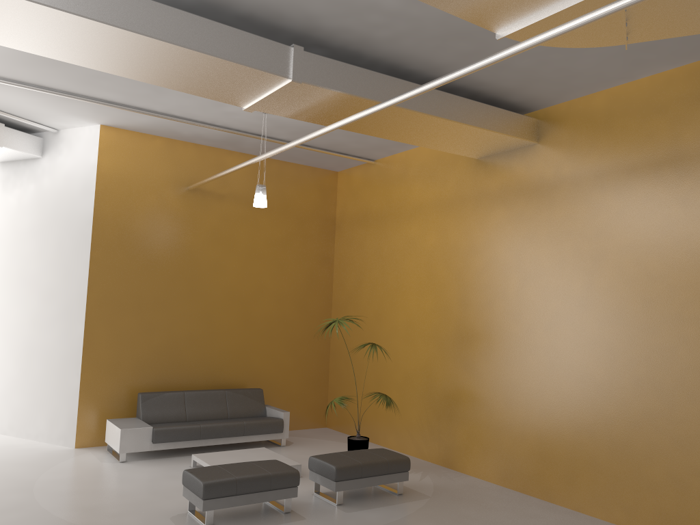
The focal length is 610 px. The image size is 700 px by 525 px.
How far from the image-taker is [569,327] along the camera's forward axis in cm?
666

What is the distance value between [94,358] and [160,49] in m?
5.10

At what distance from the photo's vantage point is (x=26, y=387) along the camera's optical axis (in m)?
8.75

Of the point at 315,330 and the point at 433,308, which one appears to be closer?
the point at 433,308

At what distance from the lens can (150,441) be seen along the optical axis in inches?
306

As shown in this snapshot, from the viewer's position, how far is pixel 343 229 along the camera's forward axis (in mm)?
10562

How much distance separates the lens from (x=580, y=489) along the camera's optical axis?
6392 millimetres

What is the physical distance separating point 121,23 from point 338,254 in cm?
648

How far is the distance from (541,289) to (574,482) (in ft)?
6.95

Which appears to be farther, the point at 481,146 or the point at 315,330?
the point at 315,330

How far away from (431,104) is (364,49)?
37.0 inches

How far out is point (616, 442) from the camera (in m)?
6.10

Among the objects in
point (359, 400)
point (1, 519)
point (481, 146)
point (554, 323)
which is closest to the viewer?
point (1, 519)

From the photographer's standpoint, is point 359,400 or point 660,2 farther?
point 359,400

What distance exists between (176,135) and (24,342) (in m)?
3.76

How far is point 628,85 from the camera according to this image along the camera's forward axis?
631 centimetres

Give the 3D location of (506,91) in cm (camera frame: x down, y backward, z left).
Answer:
(-189, -672, -173)

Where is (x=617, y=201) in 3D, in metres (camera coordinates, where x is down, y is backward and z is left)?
(-0.64, -6.31, -2.78)

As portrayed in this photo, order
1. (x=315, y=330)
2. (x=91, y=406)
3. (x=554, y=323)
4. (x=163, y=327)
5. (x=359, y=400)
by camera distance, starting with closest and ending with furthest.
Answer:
(x=554, y=323), (x=91, y=406), (x=163, y=327), (x=359, y=400), (x=315, y=330)

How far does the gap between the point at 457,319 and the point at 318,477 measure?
284 cm

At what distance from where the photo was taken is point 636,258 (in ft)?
20.0

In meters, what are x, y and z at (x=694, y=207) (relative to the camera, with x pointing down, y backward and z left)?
(-0.51, -5.66, -3.21)

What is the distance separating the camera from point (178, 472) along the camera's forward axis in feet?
23.8
